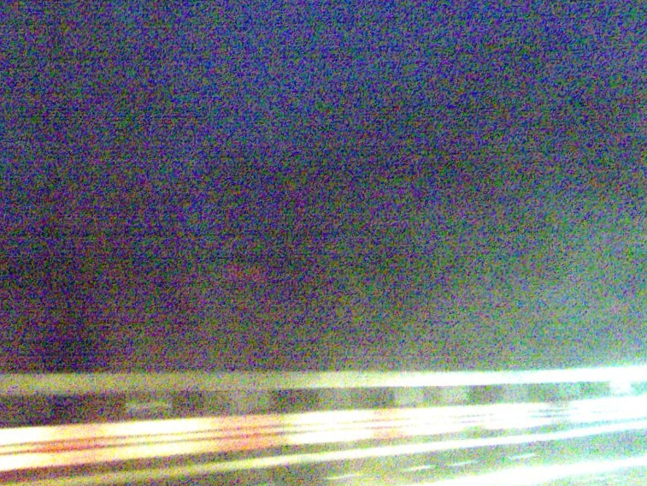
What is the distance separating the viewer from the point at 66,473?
6.38 meters

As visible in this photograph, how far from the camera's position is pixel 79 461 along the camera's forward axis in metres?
6.44

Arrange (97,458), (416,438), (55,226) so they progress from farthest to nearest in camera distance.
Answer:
(55,226)
(416,438)
(97,458)

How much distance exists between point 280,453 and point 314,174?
18431mm

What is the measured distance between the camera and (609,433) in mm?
14275

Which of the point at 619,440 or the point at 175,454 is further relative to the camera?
the point at 619,440

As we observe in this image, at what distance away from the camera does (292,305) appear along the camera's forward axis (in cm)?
3076

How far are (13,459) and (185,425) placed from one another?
5.75 ft

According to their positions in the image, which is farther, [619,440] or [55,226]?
[55,226]

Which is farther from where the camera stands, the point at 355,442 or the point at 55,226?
the point at 55,226

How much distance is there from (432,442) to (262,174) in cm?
2113

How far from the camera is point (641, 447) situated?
43.5 feet

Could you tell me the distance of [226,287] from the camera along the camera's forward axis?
28.4m

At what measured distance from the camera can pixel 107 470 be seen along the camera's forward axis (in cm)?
656

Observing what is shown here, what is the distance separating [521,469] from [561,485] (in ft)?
2.79

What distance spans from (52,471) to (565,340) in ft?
102

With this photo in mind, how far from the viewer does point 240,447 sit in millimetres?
7877

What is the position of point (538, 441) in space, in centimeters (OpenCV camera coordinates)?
(317, 294, 1377)

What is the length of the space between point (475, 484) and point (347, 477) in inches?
58.4

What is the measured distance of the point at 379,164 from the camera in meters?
24.7

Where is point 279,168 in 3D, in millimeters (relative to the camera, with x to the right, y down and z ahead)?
(-1592, -2436, 29835)

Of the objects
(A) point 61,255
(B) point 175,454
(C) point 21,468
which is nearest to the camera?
(C) point 21,468

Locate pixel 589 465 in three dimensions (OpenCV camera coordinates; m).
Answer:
(3.27, 2.73, 11.56)
